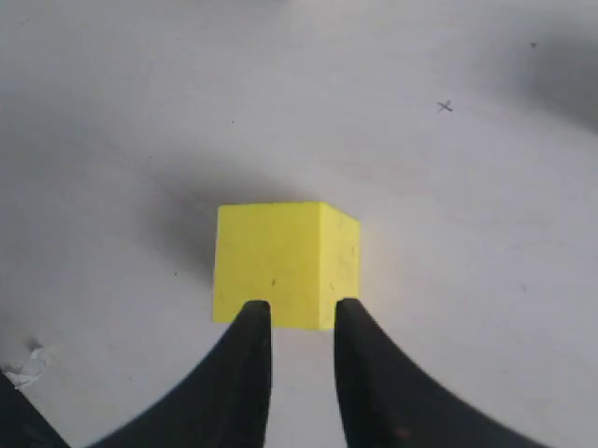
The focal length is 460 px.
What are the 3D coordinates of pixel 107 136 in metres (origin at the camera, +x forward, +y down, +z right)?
(0.379, -0.056, -0.155)

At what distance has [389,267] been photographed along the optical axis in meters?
0.265

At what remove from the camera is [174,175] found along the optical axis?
0.343 m

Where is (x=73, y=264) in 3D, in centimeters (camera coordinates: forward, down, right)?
(36.6, 4.7, -17.7)

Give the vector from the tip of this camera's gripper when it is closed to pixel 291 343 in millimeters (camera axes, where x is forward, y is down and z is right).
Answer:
(160, 50, -5)

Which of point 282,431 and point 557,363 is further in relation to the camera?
point 282,431

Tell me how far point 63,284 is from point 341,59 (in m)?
0.274

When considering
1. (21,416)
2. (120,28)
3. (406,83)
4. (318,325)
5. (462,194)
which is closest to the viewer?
(318,325)

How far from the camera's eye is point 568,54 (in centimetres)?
24.5

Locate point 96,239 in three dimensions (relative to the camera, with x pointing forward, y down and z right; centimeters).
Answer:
(36.2, 2.7, -15.7)

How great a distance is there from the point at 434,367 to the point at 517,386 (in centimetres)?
4.0

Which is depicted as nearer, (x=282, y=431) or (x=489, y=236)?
(x=489, y=236)

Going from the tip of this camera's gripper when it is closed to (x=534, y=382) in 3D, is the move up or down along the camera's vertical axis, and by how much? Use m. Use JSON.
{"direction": "down", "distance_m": 0.052}

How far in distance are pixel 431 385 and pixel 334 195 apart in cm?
21.2

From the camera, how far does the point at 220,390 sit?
77mm

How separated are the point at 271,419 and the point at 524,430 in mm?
137

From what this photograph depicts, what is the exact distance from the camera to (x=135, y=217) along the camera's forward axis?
1.148 feet

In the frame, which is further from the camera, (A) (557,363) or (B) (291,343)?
(B) (291,343)

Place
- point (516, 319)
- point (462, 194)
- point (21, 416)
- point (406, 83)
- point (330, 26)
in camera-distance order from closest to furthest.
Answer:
point (516, 319) < point (462, 194) < point (406, 83) < point (330, 26) < point (21, 416)

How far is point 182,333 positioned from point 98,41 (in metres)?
0.266

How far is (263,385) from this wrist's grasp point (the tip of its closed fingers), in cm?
2.1

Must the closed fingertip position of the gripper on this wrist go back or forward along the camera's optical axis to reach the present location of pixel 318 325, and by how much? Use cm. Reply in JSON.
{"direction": "forward", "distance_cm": 9.0}

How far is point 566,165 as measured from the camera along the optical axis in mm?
236

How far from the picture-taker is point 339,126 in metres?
0.294

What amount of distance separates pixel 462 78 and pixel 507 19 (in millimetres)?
40

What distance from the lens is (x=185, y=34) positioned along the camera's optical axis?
364 mm

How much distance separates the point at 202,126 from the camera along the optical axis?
13.39 inches
